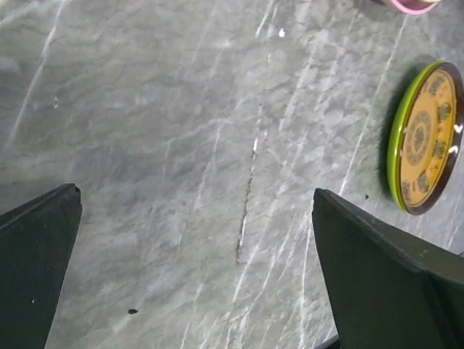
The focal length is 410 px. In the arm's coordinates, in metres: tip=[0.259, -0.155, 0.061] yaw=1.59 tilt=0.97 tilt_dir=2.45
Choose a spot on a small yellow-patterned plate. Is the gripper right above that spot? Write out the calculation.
Small yellow-patterned plate: at (427, 128)
Where the gripper would land: (120, 168)
Gap right in the image ≈ 0.350 m
Gap up in the image ≈ -0.015 m, ignoring height (the point only appears above the landing spot because of the viewpoint)
Image right, in the arm's axes = (cos(yaw), sin(yaw)) = (cos(1.59), sin(1.59)) = (-0.019, 1.000)
Image up, in the arm's axes = (-sin(yaw), cos(yaw)) = (-1.000, -0.019)
Move = gap right × image right + gap up × image up = 0.350 × (-0.019, 1.000) + (-0.015) × (-1.000, -0.019) = (0.008, 0.350) m
Target = tip + move = (0.259, -0.155) + (0.008, 0.350) = (0.267, 0.195) m
Length of the move = √(0.008² + 0.350²) = 0.350 m
Lined up (within 0.02 m)? 0.350 ≥ 0.02, so no
